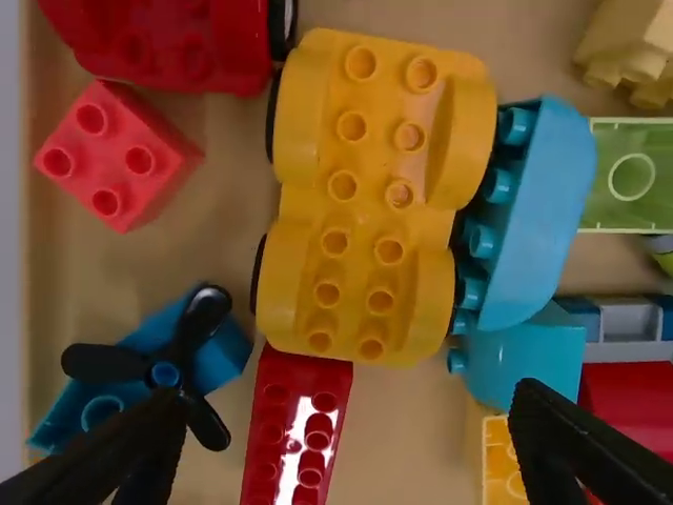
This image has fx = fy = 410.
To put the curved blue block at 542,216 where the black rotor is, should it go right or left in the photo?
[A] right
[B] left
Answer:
B
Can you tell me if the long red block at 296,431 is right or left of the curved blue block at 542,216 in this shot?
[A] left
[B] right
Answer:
A
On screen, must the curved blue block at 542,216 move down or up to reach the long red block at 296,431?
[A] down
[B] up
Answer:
A
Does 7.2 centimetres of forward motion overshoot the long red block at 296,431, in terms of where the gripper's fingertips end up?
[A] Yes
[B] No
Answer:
A
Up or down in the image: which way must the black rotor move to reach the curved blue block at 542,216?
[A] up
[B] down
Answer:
A
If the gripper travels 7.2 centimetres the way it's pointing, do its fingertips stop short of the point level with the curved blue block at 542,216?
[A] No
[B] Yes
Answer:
A
